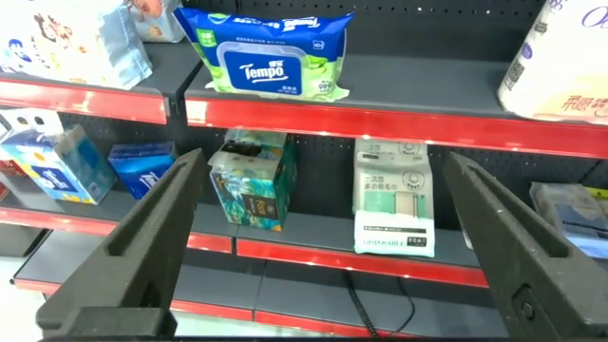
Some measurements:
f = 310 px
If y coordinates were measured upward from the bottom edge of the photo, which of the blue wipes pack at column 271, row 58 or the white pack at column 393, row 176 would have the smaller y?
the white pack
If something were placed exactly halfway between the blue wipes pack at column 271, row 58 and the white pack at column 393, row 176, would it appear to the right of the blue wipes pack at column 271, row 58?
yes
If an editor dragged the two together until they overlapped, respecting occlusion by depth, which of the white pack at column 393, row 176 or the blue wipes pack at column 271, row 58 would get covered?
the white pack
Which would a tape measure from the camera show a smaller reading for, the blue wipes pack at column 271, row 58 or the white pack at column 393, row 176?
the blue wipes pack
